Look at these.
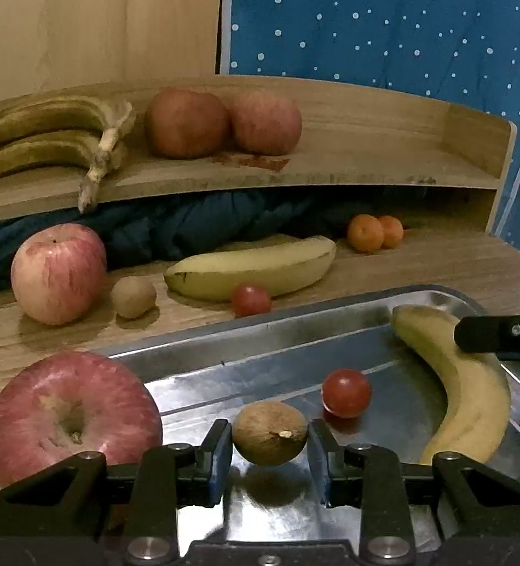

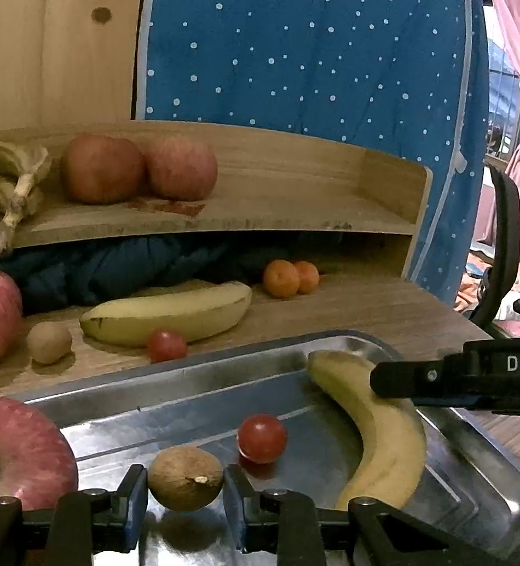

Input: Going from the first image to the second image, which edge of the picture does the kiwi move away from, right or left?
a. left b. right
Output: b
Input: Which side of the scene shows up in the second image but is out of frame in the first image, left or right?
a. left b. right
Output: b
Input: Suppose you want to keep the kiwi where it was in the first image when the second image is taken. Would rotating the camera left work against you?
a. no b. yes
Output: a
